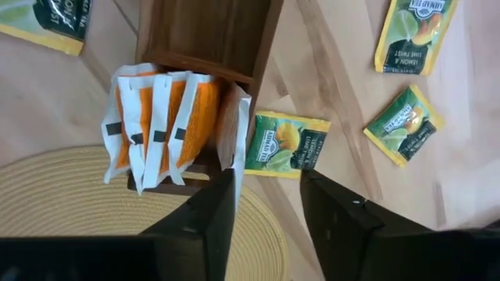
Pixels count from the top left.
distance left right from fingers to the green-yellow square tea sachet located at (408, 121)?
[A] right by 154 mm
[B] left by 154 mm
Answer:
[A]
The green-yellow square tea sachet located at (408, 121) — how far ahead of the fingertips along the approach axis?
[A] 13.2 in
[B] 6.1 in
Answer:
[B]
